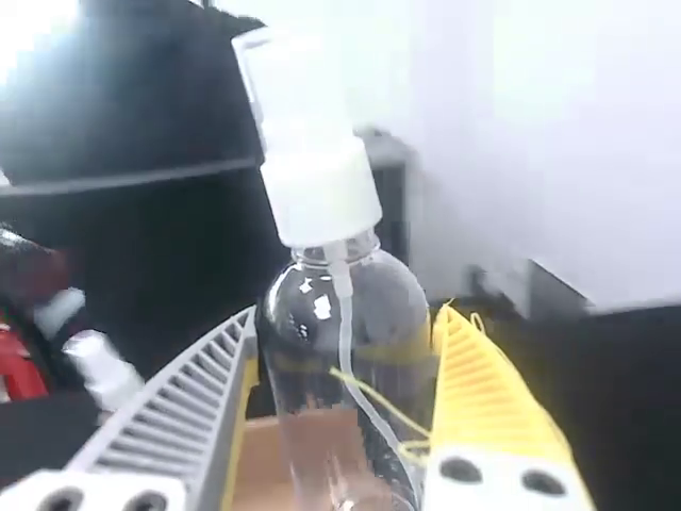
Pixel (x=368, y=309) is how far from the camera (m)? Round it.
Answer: ~0.11 m
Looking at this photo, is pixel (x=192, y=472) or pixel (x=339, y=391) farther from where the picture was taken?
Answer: pixel (x=339, y=391)
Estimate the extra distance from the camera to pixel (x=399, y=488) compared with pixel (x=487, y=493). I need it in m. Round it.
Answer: ~0.05 m
